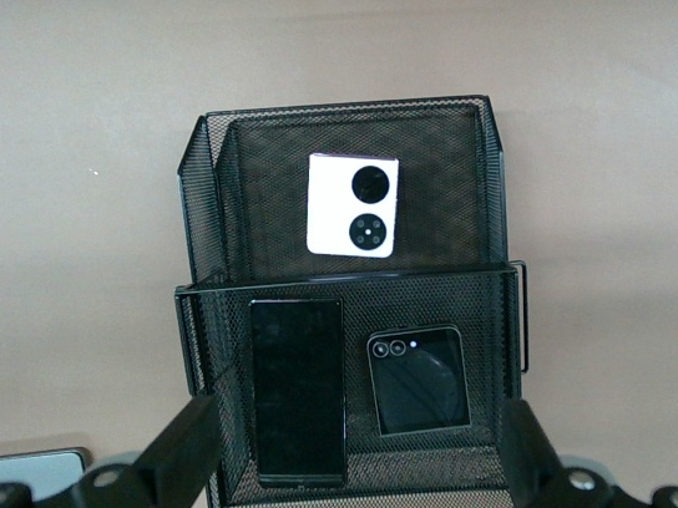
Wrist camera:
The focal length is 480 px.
Measured side to side, is the phone at (298,334) larger than 12 cm?
Answer: No
How long is the phone at (298,334) please?
Answer: 15.0 cm
